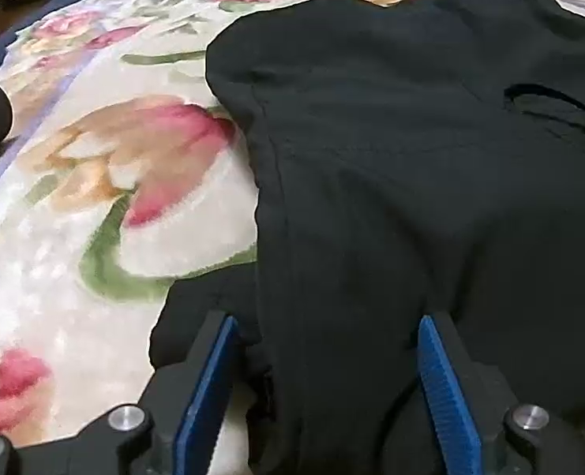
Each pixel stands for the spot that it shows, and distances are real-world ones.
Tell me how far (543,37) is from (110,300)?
0.899 feet

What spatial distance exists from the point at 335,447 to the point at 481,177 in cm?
9.1

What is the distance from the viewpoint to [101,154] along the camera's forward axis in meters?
0.29

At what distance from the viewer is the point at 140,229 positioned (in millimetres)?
229

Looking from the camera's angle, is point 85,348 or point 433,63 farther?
point 433,63

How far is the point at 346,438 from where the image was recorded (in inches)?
4.20

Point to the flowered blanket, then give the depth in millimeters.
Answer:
[145, 181], 259 millimeters

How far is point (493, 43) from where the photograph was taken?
9.94 inches

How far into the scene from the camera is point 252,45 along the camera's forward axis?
28.0 centimetres

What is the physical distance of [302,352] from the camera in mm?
113

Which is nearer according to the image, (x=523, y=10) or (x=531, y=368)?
(x=531, y=368)

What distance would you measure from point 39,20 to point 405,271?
821 millimetres

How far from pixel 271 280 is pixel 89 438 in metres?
0.06

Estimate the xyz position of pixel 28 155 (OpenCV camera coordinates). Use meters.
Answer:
(-0.192, -0.055, 0.309)

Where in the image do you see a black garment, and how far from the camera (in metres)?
(532, 181), 0.135 metres

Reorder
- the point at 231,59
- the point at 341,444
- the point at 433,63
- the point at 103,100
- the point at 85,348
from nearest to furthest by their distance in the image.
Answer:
the point at 341,444 → the point at 85,348 → the point at 433,63 → the point at 231,59 → the point at 103,100

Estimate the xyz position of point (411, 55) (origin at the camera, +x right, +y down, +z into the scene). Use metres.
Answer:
(0.066, -0.102, 0.253)

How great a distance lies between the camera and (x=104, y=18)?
60.8 centimetres

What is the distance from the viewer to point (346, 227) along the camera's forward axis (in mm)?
132
